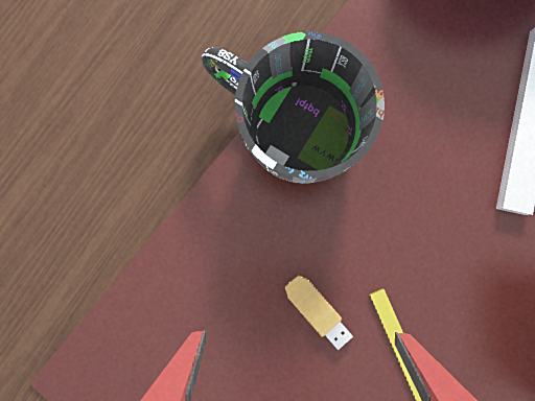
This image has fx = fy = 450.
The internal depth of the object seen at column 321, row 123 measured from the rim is 5.4 cm.
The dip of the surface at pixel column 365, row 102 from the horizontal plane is 87 deg.
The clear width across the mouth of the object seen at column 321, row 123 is 6.5 cm.
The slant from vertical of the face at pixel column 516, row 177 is 90 deg.
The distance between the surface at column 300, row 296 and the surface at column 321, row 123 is 10.4 cm.
